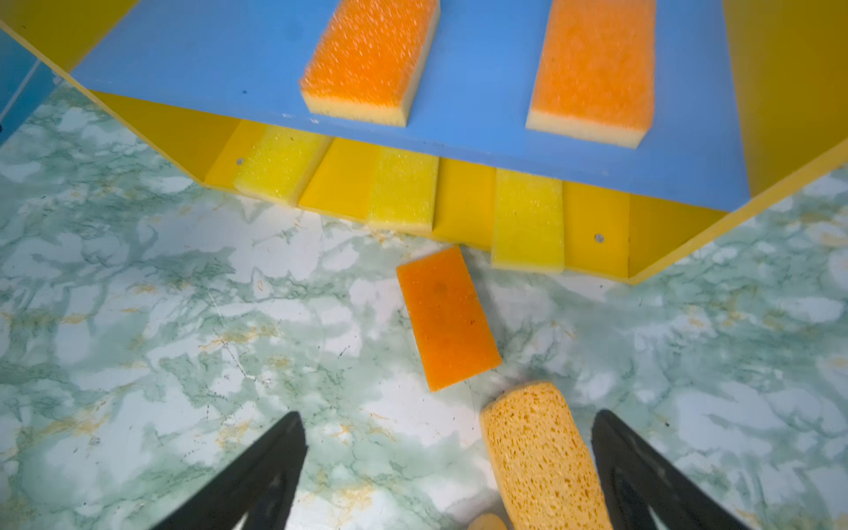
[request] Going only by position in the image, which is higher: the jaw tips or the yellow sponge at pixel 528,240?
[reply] The yellow sponge at pixel 528,240.
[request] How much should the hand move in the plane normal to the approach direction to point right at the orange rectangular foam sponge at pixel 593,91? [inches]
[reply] right by 3.9 and up by 3.7
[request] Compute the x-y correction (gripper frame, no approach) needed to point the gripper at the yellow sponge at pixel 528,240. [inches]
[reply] right by 3.5 and down by 1.1
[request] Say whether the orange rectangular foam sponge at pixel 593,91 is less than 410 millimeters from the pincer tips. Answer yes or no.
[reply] Yes.
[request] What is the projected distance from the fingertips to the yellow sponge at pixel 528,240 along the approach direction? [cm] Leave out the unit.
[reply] 21.4
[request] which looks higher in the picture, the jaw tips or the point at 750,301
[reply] The point at 750,301.
